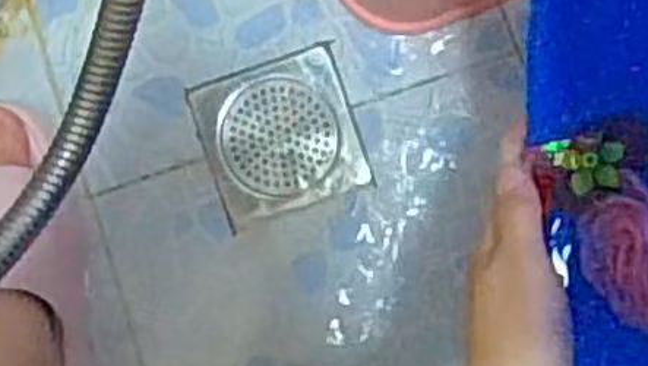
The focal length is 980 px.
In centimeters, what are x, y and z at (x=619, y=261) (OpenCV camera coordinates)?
(13.6, 3.6, 46.0)

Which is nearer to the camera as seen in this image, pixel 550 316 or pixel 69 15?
pixel 550 316

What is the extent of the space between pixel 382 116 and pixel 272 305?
0.144m

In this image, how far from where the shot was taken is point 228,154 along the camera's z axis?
65.0 cm

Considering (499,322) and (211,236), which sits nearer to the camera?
(499,322)

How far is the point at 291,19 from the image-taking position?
0.651 m

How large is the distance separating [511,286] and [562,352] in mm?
34

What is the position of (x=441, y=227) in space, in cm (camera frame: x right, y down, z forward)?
(7.6, 2.9, 64.0)

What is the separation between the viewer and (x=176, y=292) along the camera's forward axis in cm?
64.8

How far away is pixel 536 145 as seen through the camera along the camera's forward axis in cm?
48.1

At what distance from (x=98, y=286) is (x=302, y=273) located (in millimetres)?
134

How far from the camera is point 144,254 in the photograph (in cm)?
64.8

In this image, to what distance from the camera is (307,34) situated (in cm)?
64.9

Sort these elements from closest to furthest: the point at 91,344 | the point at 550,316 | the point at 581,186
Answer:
the point at 550,316, the point at 581,186, the point at 91,344

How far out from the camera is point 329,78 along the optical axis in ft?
2.128

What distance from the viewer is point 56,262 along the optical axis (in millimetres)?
637

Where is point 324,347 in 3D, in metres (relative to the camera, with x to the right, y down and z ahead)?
(0.000, 0.107, 0.642)

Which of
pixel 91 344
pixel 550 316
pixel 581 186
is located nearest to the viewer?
pixel 550 316

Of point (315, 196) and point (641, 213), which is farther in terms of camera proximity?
point (315, 196)

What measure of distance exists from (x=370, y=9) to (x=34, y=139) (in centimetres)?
23.9

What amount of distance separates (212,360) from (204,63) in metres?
0.197

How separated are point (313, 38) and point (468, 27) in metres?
0.102

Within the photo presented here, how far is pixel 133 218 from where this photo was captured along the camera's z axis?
25.48 inches
